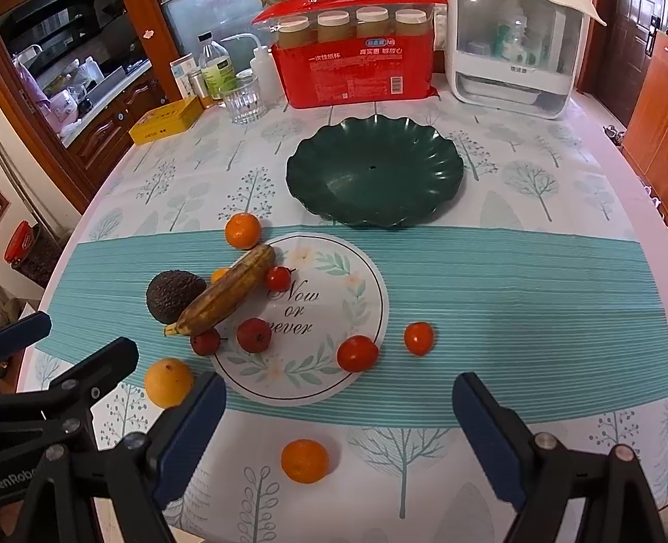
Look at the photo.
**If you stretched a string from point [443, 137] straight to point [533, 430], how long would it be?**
Best guess: 441 mm.

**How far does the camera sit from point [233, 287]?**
Its depth is about 297 mm.

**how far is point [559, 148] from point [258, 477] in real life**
652 mm

